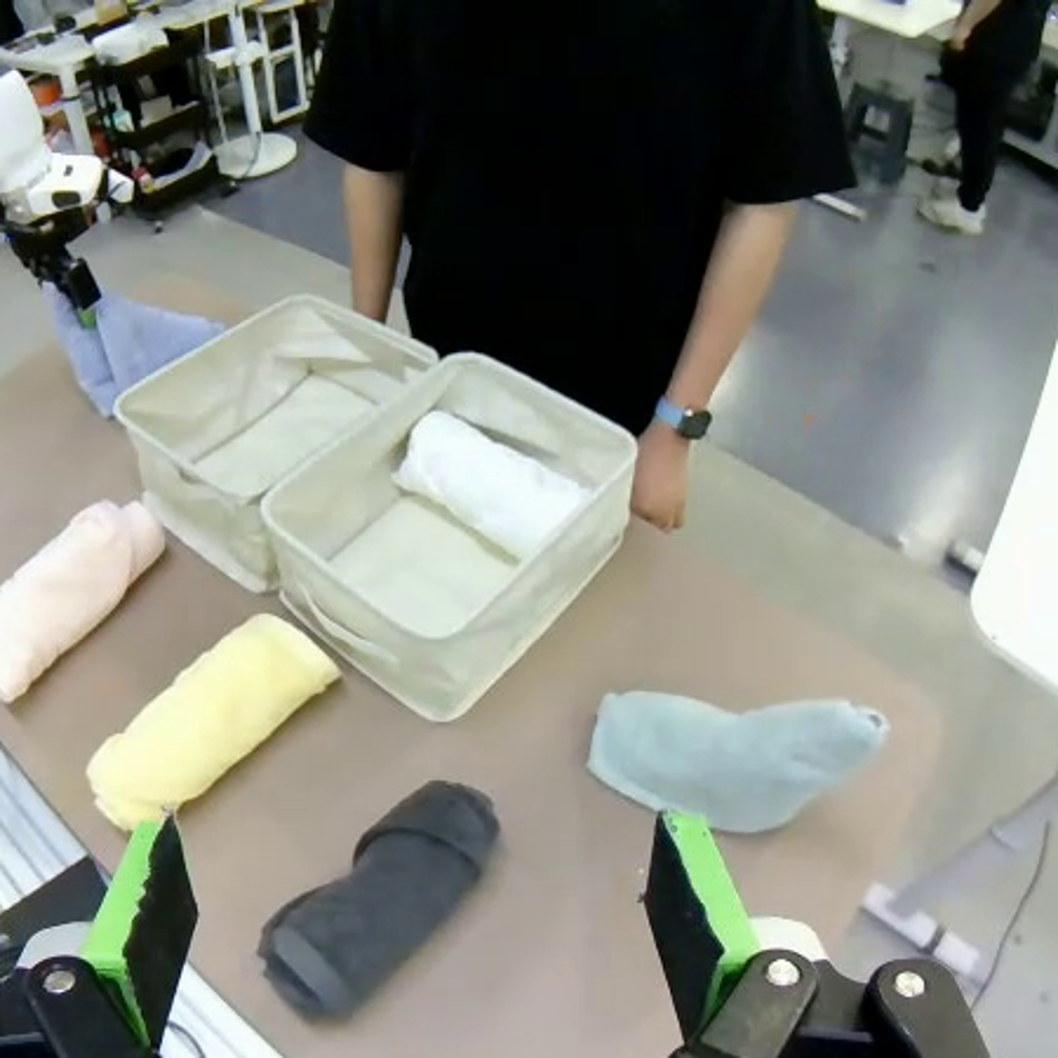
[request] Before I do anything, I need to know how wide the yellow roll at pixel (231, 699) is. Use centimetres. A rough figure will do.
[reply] 8 centimetres
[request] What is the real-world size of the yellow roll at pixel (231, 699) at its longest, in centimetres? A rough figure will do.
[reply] 22 centimetres
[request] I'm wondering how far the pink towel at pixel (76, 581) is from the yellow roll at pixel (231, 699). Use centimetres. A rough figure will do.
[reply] 22 centimetres
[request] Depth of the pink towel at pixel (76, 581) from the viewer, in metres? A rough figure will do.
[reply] 0.76 metres
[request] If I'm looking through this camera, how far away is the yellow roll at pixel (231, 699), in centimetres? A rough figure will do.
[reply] 68 centimetres
